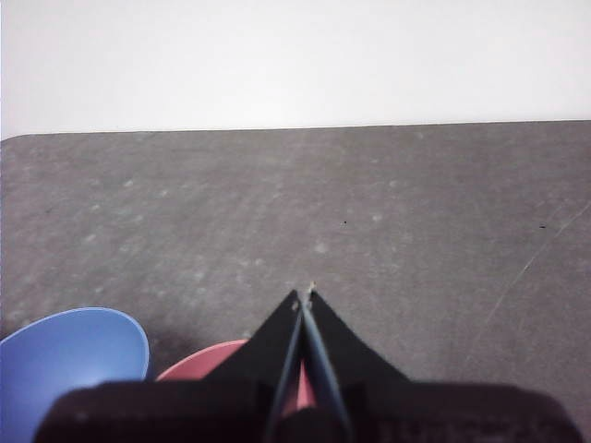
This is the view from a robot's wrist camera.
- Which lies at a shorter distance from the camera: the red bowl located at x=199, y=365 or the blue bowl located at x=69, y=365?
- The red bowl.
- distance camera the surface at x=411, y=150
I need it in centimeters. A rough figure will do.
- 66 cm.
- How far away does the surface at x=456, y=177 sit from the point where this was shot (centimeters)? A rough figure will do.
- 58 cm.
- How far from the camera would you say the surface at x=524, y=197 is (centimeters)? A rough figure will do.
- 53 cm.
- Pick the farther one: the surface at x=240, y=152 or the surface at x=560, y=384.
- The surface at x=240, y=152.
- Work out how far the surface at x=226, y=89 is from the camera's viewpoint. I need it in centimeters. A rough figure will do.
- 78 cm.
